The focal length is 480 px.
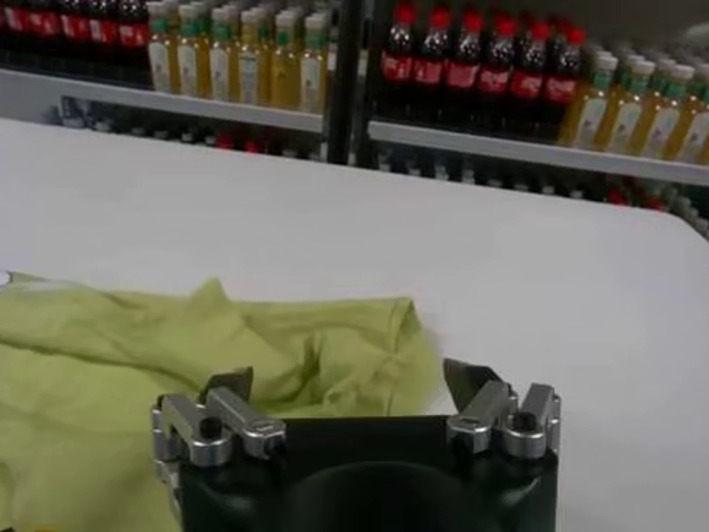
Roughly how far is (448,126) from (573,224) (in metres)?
0.596

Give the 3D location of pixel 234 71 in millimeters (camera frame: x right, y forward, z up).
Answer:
(-278, 1101, 449)

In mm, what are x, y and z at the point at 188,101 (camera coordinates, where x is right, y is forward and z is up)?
(-394, 1123, 388)

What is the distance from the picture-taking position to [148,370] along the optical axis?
1.006 ft

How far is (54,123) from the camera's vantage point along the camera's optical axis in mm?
1335

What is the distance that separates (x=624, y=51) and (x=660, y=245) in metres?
0.745

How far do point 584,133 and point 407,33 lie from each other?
444 mm

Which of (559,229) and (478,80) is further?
(478,80)

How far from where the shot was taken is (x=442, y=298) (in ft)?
1.372

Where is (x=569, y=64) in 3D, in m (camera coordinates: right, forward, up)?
(0.449, 1.013, 0.421)

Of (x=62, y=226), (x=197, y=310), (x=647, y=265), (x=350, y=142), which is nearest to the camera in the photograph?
(x=197, y=310)

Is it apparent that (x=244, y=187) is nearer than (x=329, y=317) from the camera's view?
No

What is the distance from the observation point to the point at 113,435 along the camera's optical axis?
0.841 ft

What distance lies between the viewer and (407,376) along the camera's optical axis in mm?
321

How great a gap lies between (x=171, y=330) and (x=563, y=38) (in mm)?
1021

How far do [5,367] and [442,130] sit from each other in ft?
3.177

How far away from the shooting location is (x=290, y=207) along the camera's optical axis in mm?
529

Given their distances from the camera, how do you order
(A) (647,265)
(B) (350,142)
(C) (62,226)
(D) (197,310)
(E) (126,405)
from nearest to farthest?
(E) (126,405)
(D) (197,310)
(C) (62,226)
(A) (647,265)
(B) (350,142)

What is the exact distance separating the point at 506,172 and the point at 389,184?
0.812 m

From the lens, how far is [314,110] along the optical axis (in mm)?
1111

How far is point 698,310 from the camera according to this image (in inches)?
17.62

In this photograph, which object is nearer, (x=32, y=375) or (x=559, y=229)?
(x=32, y=375)

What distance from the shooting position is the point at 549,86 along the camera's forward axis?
103.1 centimetres
